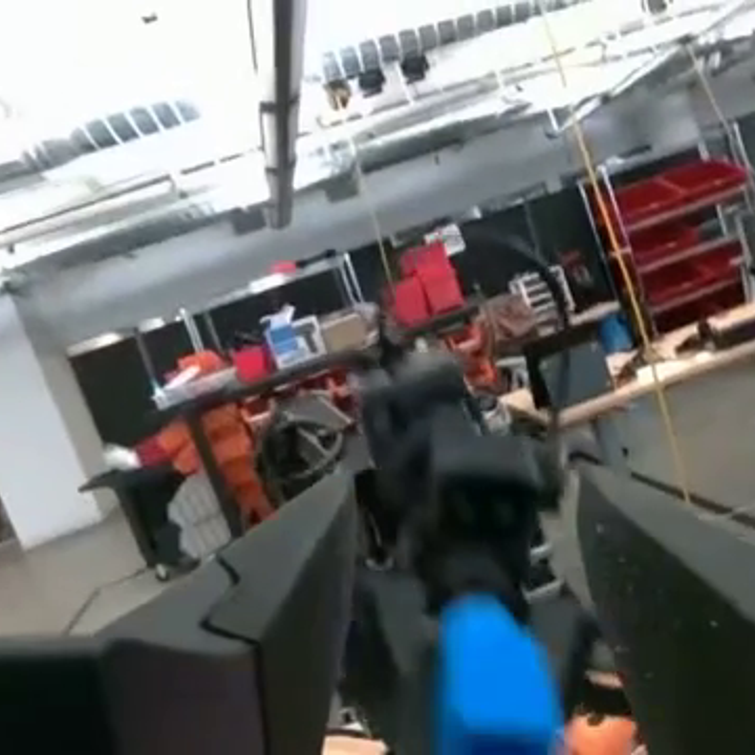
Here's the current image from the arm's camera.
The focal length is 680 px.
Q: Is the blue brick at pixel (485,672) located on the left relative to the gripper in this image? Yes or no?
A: no
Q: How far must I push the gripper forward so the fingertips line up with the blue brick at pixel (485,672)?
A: approx. 7.5cm
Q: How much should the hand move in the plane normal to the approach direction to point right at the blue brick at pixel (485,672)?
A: right: 1.7cm, then down: 10.8cm
